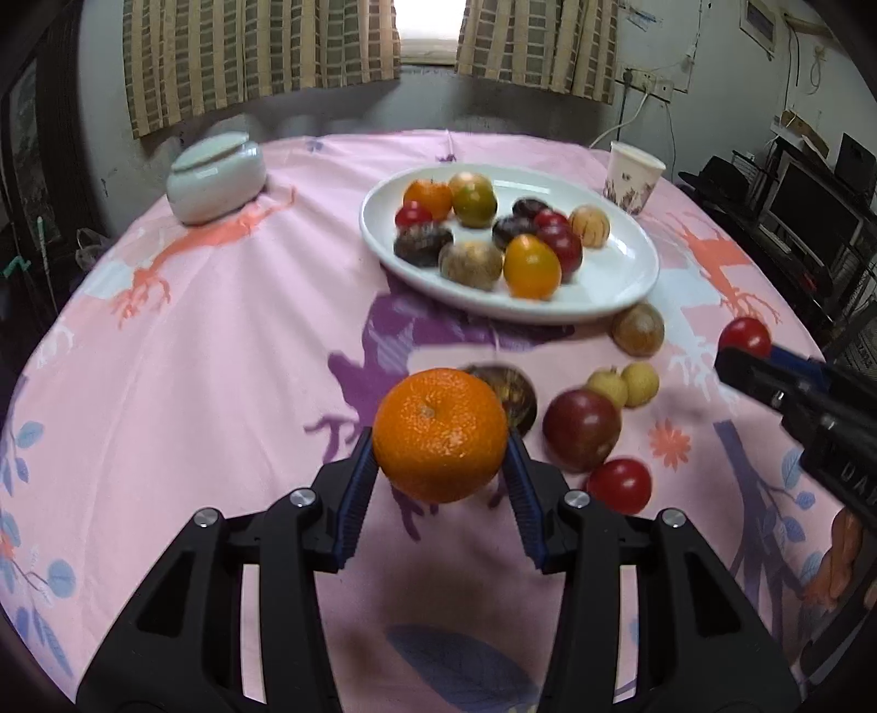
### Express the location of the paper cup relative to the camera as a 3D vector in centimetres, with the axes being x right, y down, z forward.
(21.8, -19.5, 29.0)

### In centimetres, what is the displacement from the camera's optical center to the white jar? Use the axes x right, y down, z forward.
(-24.6, -19.4, 28.1)

